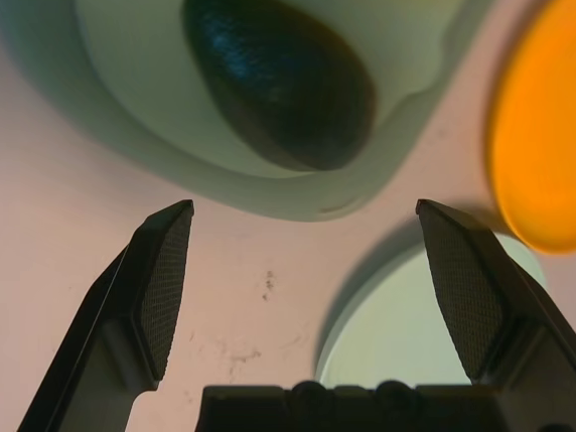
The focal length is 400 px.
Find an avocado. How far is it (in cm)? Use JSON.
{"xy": [278, 70], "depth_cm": 18.2}
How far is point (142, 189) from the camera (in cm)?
19.4
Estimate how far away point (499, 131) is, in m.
0.246
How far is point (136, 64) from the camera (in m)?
0.177
